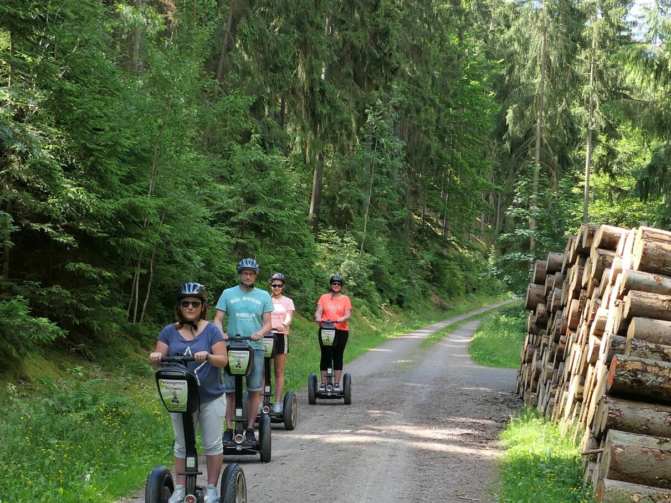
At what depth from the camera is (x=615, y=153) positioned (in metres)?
40.7

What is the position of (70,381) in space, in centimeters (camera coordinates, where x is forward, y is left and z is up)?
(1236, 418, -205)

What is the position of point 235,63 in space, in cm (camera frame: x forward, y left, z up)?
(2645, 337, 636)

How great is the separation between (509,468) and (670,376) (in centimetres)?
234

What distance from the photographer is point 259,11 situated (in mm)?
27225

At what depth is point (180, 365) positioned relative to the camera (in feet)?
21.4

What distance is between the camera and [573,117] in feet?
119

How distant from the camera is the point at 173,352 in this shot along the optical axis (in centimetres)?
675

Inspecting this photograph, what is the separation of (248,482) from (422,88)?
34257 millimetres

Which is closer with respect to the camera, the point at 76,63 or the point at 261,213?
the point at 76,63

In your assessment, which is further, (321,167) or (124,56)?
(321,167)

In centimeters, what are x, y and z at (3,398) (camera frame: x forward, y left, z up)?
(1042, 442, -196)

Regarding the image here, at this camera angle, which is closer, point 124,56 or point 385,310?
point 124,56

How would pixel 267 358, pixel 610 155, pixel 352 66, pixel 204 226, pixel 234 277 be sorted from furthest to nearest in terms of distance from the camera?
pixel 610 155, pixel 352 66, pixel 234 277, pixel 204 226, pixel 267 358

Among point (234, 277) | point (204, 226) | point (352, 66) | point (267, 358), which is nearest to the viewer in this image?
point (267, 358)

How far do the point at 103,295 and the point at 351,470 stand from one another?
5417 millimetres

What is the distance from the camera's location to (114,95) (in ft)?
45.3

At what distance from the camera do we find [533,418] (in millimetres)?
12576

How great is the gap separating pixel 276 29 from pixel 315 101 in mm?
3492

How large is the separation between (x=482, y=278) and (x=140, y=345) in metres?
22.0

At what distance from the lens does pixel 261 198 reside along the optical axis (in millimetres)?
22932

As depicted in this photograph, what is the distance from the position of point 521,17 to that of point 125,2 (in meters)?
21.9

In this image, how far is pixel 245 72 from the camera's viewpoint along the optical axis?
27.0 meters
